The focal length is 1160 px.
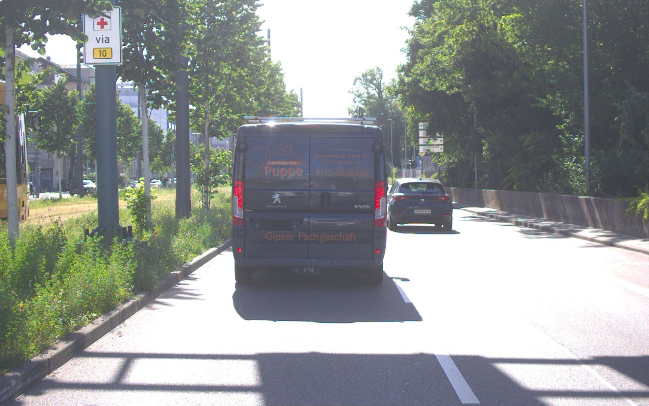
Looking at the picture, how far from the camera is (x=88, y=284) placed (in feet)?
37.2

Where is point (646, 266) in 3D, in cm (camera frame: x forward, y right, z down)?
(1876, 525, 108)

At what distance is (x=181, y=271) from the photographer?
15300 millimetres

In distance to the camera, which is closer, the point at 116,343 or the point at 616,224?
the point at 116,343

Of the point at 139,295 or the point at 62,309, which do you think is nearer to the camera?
the point at 62,309

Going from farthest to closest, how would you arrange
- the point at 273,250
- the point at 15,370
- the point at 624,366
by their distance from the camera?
1. the point at 273,250
2. the point at 624,366
3. the point at 15,370

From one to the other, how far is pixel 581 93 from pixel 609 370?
29.0 m

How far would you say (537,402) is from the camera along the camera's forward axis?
7.91m

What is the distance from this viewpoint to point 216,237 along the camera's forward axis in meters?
21.9

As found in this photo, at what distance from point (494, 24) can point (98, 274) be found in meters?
35.1

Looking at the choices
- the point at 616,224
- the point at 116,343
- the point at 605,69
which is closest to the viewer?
the point at 116,343

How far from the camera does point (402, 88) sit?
228 feet

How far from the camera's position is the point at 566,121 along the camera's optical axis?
45813mm

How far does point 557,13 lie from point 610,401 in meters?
29.1

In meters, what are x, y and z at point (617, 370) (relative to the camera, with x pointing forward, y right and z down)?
(9.05, 2.31, 1.33)

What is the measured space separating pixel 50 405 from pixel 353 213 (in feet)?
24.1

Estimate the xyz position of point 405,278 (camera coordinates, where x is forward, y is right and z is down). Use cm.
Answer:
(1638, 118, 112)

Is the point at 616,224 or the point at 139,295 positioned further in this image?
the point at 616,224

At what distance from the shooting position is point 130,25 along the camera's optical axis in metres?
18.1

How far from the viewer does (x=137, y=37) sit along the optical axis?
73.4 ft

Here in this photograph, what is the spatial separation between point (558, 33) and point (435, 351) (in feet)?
93.9

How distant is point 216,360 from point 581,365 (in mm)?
2932

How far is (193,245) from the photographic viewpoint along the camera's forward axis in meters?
19.5
